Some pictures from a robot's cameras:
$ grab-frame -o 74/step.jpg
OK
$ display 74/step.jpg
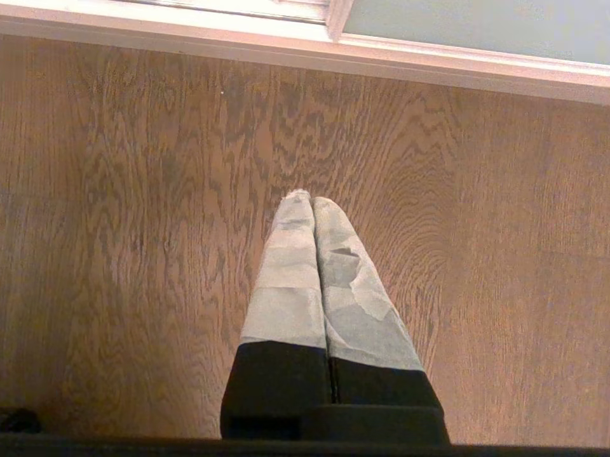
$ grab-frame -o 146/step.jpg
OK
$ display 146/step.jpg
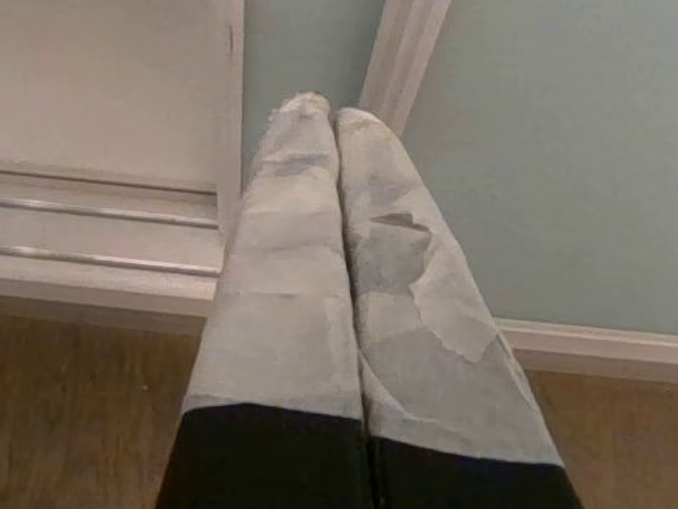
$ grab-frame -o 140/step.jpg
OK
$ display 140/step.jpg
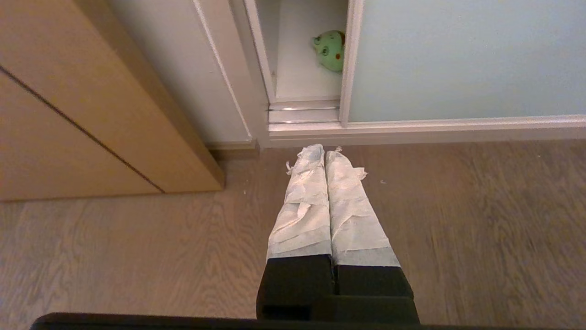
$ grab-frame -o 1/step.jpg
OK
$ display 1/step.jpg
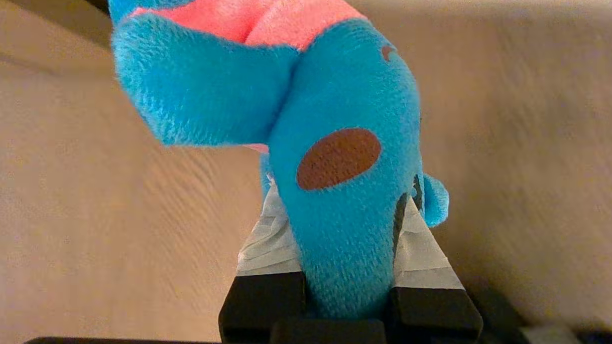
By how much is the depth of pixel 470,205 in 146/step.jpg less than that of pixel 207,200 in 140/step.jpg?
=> 30.8 cm
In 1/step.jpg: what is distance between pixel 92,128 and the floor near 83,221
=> 17.7 cm
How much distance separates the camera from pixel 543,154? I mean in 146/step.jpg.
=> 43.5 cm
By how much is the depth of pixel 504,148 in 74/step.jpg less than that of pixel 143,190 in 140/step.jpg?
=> 13.6 cm
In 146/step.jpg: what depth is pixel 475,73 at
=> 36.8 cm
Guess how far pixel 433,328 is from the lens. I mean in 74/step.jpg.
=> 63.3 cm
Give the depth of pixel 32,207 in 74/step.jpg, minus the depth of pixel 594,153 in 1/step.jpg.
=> -9.6 cm
